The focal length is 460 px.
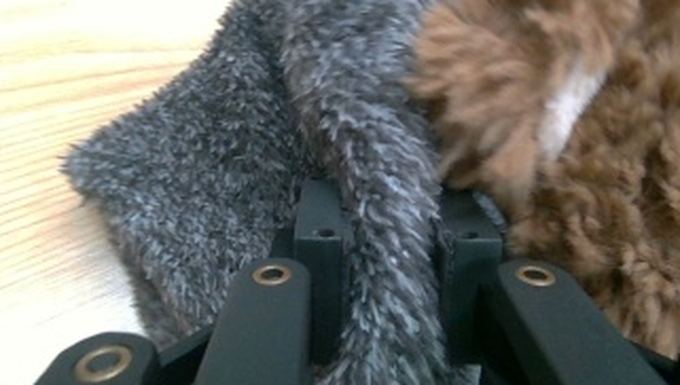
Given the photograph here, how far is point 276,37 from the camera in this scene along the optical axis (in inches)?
4.75

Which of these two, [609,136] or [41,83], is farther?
[41,83]

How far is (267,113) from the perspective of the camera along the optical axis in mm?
119

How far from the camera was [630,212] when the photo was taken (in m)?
0.084

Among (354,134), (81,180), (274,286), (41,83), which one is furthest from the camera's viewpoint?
(41,83)

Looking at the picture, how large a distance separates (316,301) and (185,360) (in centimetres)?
2.4

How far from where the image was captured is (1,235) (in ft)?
0.470

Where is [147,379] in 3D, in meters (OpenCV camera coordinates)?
(-0.024, 0.024, 0.057)

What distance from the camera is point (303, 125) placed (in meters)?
0.106

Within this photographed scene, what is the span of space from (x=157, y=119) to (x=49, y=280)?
6.1 cm

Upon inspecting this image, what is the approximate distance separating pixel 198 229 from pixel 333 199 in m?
0.044

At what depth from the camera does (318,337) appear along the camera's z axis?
83mm

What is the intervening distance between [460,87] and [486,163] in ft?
0.053

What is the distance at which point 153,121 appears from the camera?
0.130 m

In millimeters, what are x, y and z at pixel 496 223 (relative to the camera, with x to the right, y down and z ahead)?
(32, 6, 93)

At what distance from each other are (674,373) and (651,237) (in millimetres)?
32

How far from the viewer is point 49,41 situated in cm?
17.9

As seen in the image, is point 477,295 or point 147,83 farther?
point 147,83

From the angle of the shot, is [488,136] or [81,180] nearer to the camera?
[488,136]

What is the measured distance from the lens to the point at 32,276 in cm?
14.0

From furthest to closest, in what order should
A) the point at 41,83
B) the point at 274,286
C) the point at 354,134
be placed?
the point at 41,83 → the point at 354,134 → the point at 274,286

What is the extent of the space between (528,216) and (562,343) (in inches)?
1.52

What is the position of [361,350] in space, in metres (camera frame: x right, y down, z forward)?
(0.004, 0.028, 0.080)
